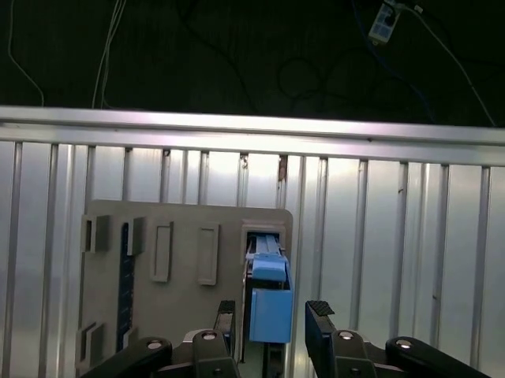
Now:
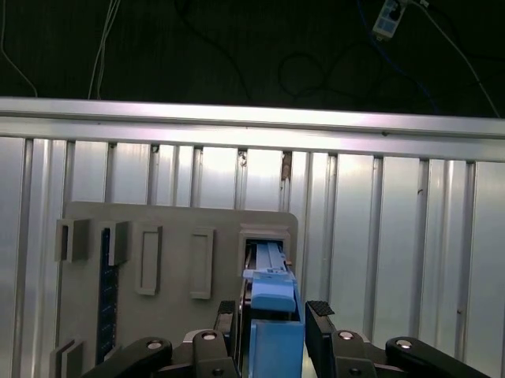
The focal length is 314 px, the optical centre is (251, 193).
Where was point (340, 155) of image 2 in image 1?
[330, 159]
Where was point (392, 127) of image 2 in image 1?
[376, 134]
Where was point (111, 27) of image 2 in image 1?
[116, 32]
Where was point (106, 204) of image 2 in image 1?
[124, 202]
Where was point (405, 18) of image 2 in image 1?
[399, 23]
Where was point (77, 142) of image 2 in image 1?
[97, 147]
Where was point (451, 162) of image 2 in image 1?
[428, 165]
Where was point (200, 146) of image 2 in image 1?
[206, 150]
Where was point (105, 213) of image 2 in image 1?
[123, 209]
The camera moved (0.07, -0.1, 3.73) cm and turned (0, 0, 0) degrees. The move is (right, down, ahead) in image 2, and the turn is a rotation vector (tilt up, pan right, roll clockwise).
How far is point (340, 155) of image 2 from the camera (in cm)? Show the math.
Match in image 1: (330, 159)
Lens distortion: small
With the camera's turn undone = (330, 159) rotated by (0, 0, 0) degrees = (330, 159)
Disparity in x = 330 - 340 = -10 px
Pixels from centre = 330 - 251 = 79 px
Depth = (focal length * move right - pixels from centre * move ahead) / disparity = (314 * 0.07 - 79 * 3.73) / (-10) = (21.98 - 294.67) / (-10) = -272.69 / (-10) = 27.3 cm
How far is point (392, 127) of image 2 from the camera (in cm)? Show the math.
Match in image 1: (376, 134)
Lens distortion: small
With the camera's turn undone = (376, 134) rotated by (0, 0, 0) degrees = (376, 134)
Disparity in x = 376 - 392 = -16 px
Pixels from centre = 376 - 251 = 125 px
Depth = (focal length * move right - pixels from centre * move ahead) / disparity = (314 * 0.07 - 125 * 3.73) / (-16) = (21.98 - 466.25) / (-16) = -444.27 / (-16) = 27.8 cm
